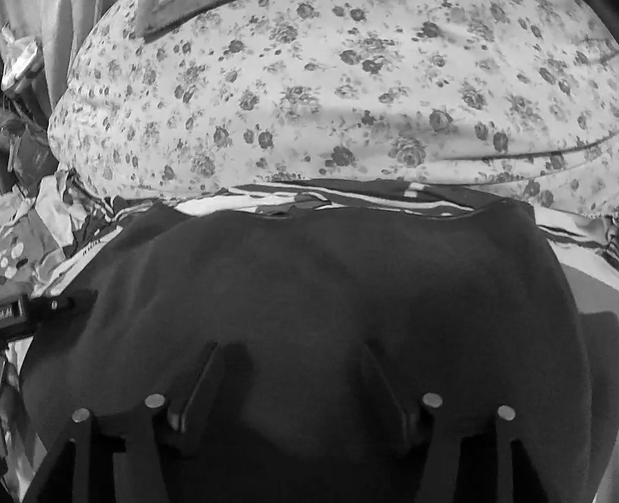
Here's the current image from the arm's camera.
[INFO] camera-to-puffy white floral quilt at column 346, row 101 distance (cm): 25.7
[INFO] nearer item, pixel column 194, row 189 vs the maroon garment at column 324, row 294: maroon garment at column 324, row 294
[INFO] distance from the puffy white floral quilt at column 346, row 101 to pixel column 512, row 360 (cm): 27.2
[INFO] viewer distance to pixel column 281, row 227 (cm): 17.4
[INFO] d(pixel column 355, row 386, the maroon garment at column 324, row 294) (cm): 4.8
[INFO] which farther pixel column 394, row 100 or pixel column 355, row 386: pixel column 394, row 100
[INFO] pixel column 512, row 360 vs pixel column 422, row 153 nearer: pixel column 512, row 360
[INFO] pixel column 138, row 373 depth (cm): 11.3
